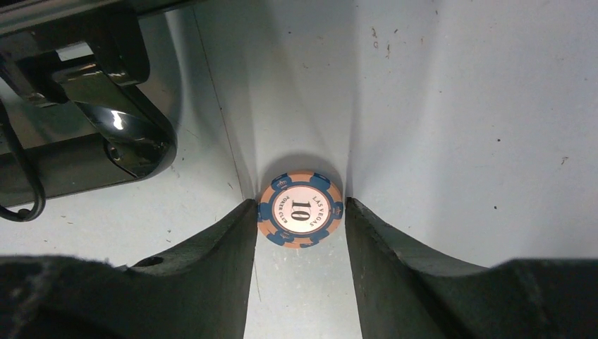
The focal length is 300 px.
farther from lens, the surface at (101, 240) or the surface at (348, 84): The surface at (101, 240)
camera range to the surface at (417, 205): 15.0 cm
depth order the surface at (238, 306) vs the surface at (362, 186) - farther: The surface at (362, 186)
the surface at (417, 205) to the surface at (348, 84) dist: 7.0 cm
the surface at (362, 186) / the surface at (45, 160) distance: 13.3 cm
